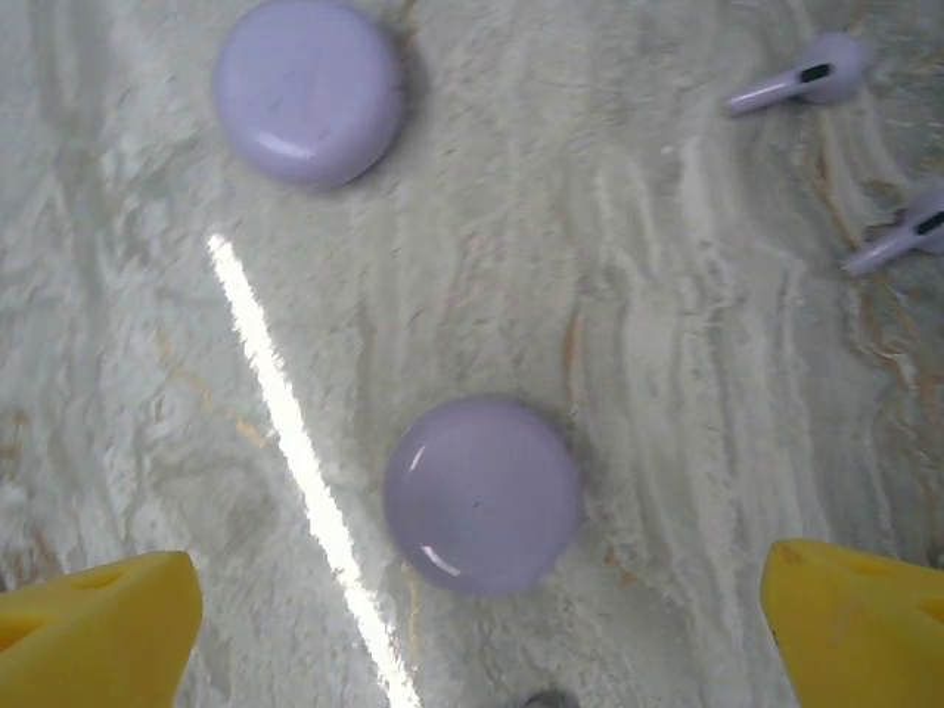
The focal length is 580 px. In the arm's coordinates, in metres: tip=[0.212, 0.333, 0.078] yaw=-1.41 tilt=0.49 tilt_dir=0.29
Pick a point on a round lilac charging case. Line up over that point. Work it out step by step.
Round lilac charging case: pixel (483, 494)
Spot straight below the gripper: (493, 508)
Error right in the image ≈ -0.002 m
Error up in the image ≈ 0.003 m
Image right, in the arm's axes = (cos(yaw), sin(yaw)) = (cos(-1.41), sin(-1.41)) = (0.160, -0.987)
Image up, in the arm's axes = (-sin(yaw), cos(yaw)) = (0.987, 0.160)
Move = error right × image right + error up × image up = -0.002 × (0.160, -0.987) + 0.003 × (0.987, 0.160) = (0.003, 0.002) m
Target = tip + move = (0.212, 0.333) + (0.003, 0.002) = (0.215, 0.335) m
Length of the move = √(0.003² + 0.002²) = 0.004 m
Lined up before the move (within 0.02 m)? 0.004 < 0.02, so yes
